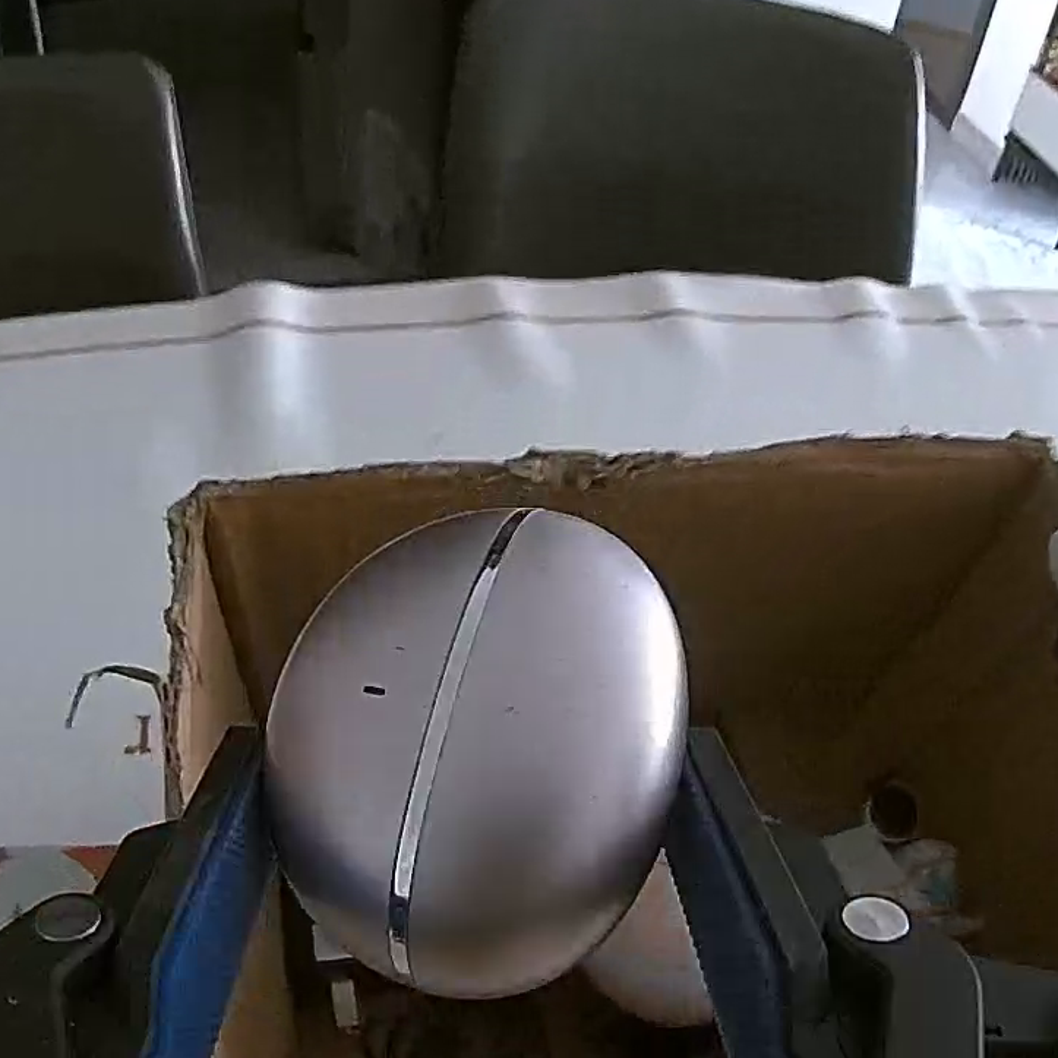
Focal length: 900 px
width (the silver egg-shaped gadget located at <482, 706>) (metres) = 0.05
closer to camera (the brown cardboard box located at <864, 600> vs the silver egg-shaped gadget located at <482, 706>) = silver egg-shaped gadget
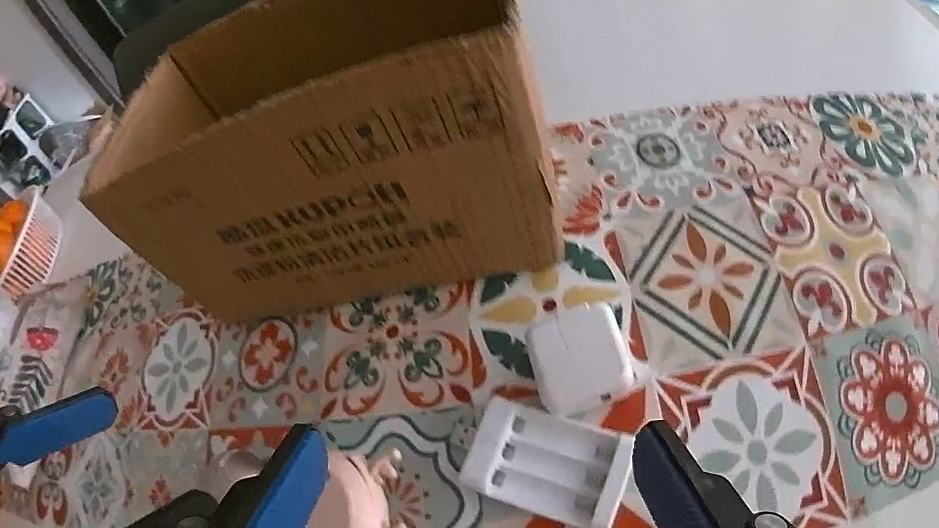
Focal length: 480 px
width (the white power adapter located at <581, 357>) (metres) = 0.04
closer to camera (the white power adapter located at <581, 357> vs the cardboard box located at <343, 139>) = cardboard box
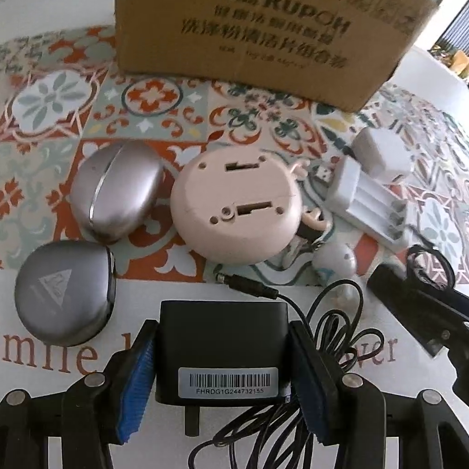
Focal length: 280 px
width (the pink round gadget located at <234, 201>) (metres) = 0.07
